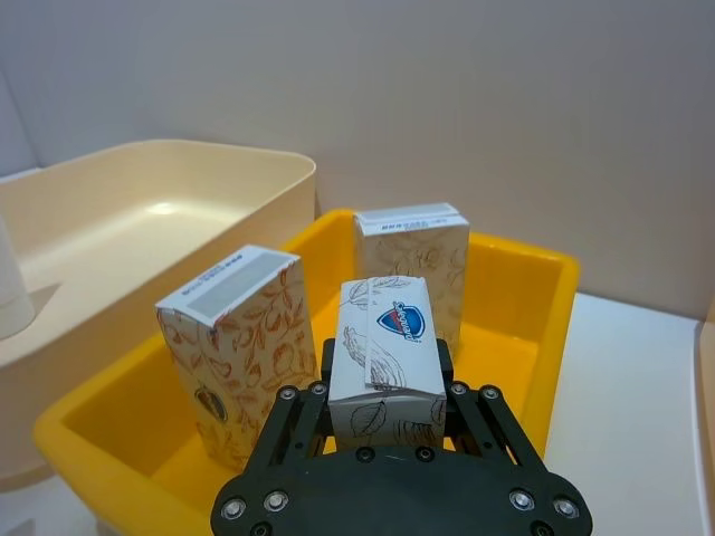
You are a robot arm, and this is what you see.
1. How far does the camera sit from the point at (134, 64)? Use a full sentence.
From the viewpoint of this photo, the point at (134, 64) is 487mm away.
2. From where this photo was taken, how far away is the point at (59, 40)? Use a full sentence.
From the viewpoint of this photo, the point at (59, 40) is 527mm away.
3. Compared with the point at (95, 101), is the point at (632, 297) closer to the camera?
yes
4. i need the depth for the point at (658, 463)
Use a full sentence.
The image puts the point at (658, 463) at a depth of 229mm.
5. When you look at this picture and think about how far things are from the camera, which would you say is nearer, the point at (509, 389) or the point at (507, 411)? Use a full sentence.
Of the point at (509, 389) and the point at (507, 411), the lower depth value goes to the point at (507, 411).
